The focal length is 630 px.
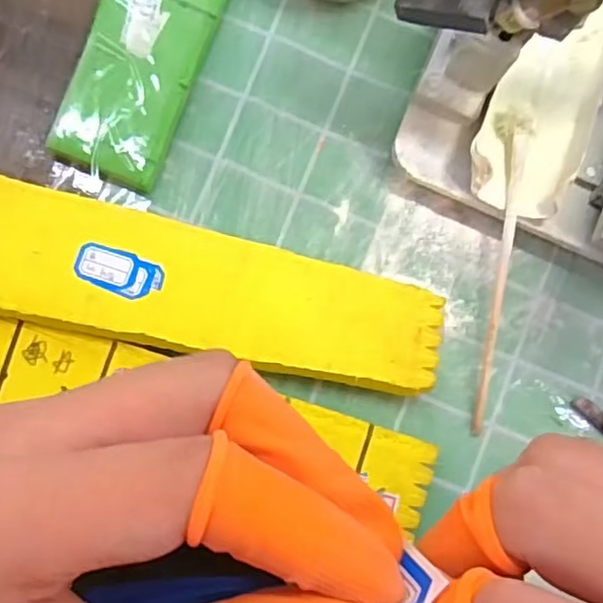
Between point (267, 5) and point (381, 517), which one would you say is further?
point (267, 5)

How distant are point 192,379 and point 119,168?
221 millimetres

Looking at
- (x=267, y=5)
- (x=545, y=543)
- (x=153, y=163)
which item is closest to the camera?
(x=545, y=543)

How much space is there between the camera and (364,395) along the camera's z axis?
33.6 cm

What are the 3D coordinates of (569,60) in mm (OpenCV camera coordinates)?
(139, -124, 359)

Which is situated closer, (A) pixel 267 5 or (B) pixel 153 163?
(B) pixel 153 163

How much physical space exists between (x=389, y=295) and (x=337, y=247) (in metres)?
0.040

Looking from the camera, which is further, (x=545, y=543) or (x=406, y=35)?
(x=406, y=35)

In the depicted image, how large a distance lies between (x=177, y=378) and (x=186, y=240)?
0.628 feet

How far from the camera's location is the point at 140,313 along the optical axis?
30.6 centimetres

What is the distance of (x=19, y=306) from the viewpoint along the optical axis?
0.296 metres

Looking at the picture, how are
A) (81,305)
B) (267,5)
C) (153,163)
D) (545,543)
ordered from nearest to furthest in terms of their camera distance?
(545,543) → (81,305) → (153,163) → (267,5)

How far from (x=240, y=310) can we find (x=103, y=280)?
0.068 m

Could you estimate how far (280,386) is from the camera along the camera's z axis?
328mm

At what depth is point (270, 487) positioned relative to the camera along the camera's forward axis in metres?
0.120

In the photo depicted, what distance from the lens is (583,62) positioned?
359 millimetres

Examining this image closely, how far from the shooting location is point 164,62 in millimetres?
341

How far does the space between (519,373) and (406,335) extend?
0.071m

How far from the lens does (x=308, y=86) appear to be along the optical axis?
366 millimetres

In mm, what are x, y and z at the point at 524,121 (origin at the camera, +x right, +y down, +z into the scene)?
(109, -87, 335)

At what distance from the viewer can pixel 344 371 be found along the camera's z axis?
0.315m

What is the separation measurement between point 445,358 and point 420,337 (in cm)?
2.6

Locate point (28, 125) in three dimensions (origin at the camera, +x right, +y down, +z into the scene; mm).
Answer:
(-144, -91, 338)
